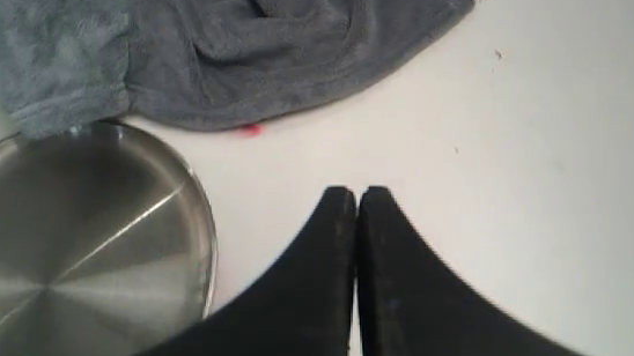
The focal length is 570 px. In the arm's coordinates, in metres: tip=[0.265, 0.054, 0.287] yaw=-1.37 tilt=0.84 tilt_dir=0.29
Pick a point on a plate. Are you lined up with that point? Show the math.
Plate: pixel (79, 237)
Where the gripper would land, going straight down: (383, 353)
Error right in the image ≈ -0.231 m
Error up in the image ≈ 0.082 m
Image right, in the arm's axes = (cos(yaw), sin(yaw)) = (cos(-1.37), sin(-1.37)) = (0.199, -0.980)
Image up, in the arm's axes = (-sin(yaw), cos(yaw)) = (0.980, 0.199)
Move = error right × image right + error up × image up = -0.231 × (0.199, -0.980) + 0.082 × (0.980, 0.199) = (0.034, 0.243) m
Target = tip + move = (0.265, 0.054) + (0.034, 0.243) = (0.299, 0.297) m
Distance to move = √(0.034² + 0.243²) = 0.245 m
Lined up (within 0.02 m)? 0.245 ≥ 0.02, so no
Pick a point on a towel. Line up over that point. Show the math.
Towel: pixel (212, 6)
Where the gripper would land, going straight down: (383, 353)
Error right in the image ≈ -0.153 m
Error up in the image ≈ 0.295 m
Image right, in the arm's axes = (cos(yaw), sin(yaw)) = (cos(-1.37), sin(-1.37)) = (0.199, -0.980)
Image up, in the arm's axes = (-sin(yaw), cos(yaw)) = (0.980, 0.199)
Move = error right × image right + error up × image up = -0.153 × (0.199, -0.980) + 0.295 × (0.980, 0.199) = (0.259, 0.209) m
Target = tip + move = (0.265, 0.054) + (0.259, 0.209) = (0.524, 0.263) m
Distance to move = √(0.259² + 0.209²) = 0.333 m
Lined up before moving (within 0.02 m)? 0.333 ≥ 0.02, so no
